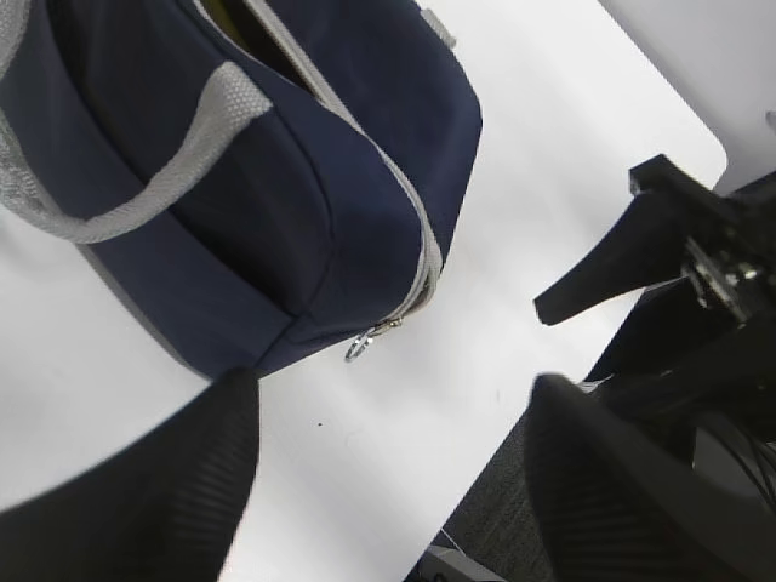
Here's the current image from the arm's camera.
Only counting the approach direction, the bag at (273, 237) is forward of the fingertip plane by 10.8 cm.
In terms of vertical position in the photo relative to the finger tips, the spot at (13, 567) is further down.
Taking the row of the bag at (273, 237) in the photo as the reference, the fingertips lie below it.
